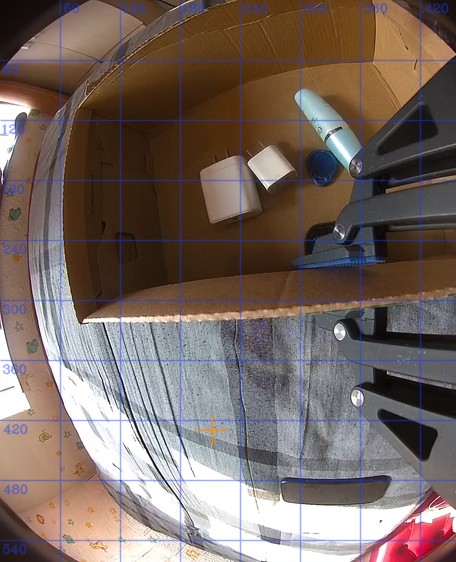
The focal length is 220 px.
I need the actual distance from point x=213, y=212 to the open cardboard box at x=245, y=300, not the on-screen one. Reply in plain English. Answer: Estimated: 10.7 centimetres.
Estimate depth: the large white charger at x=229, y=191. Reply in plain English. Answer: I'd estimate 16.0 centimetres.
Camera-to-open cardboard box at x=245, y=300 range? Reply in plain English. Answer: 8.8 centimetres.
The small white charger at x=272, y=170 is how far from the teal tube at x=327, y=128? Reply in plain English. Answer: Approximately 5.8 centimetres.
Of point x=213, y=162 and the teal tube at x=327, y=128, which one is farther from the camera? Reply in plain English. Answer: Point x=213, y=162 is further.
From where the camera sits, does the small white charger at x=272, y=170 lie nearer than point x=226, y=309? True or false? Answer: False.
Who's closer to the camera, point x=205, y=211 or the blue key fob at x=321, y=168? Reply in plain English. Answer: Looks like the blue key fob at x=321, y=168.
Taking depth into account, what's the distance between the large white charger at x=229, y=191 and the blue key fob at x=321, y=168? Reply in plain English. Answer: Straight line: 7.8 centimetres.
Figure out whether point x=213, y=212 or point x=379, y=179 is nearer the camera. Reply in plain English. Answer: That's point x=379, y=179.
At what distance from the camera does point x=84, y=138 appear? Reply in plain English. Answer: 13.1 centimetres.
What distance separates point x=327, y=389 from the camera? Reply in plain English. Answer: 17.3 centimetres, roughly.
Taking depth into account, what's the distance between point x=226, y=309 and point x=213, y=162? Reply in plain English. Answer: Approximately 16.9 centimetres.
